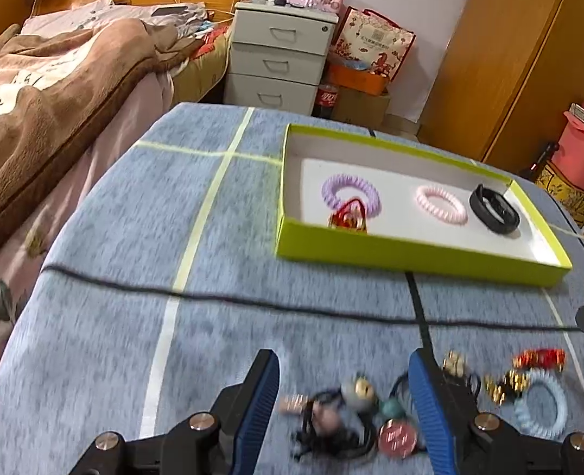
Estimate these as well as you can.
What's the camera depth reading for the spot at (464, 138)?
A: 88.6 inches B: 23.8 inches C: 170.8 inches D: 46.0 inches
D
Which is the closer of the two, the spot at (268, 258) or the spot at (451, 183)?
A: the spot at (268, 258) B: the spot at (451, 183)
A
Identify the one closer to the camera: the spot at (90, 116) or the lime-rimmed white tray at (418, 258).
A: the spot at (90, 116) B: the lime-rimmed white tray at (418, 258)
B
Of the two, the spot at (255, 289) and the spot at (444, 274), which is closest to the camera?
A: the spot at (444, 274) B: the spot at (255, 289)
B
